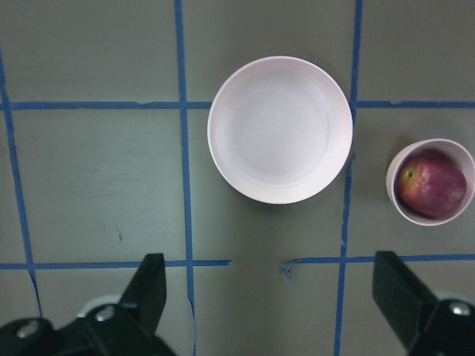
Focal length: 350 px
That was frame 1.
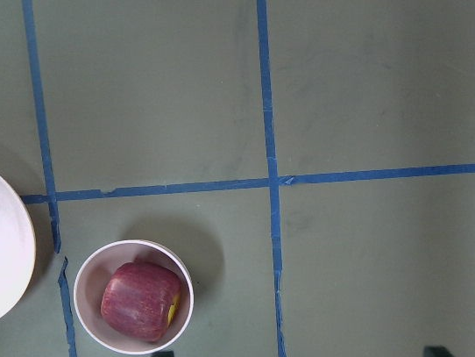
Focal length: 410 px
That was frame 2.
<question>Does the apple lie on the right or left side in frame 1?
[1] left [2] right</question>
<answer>2</answer>
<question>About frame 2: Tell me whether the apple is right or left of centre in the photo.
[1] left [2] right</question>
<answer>1</answer>
